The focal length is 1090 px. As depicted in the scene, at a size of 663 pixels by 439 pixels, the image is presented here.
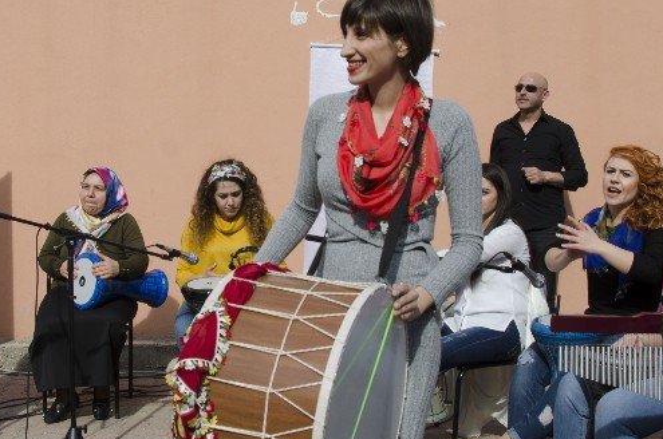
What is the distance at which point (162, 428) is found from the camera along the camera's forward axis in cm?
585

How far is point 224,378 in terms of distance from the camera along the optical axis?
2.75m

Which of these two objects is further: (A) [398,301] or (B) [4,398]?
(B) [4,398]

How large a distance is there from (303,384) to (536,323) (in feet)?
6.95

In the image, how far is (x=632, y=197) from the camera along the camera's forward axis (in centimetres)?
504

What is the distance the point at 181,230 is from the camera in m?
7.39

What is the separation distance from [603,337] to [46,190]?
453cm

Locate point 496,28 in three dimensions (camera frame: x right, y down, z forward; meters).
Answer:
(1.12, -1.30, 7.51)

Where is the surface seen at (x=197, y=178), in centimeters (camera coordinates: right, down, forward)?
(-91, -28, 736)

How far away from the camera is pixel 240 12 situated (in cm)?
735

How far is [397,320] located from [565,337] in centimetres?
117

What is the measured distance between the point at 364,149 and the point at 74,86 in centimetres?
466

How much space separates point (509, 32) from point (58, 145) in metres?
3.16

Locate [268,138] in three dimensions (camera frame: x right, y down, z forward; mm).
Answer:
(-430, -551, 7407)

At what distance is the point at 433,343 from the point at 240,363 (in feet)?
2.18

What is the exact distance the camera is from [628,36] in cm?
760

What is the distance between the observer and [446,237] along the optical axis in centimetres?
732

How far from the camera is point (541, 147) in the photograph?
22.6 feet

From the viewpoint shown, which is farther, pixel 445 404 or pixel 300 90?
pixel 300 90

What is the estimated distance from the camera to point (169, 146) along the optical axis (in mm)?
7344

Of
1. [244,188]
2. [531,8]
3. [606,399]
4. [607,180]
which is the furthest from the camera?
[531,8]

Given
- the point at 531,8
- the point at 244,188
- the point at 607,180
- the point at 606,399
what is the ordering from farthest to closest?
the point at 531,8 > the point at 244,188 > the point at 607,180 > the point at 606,399
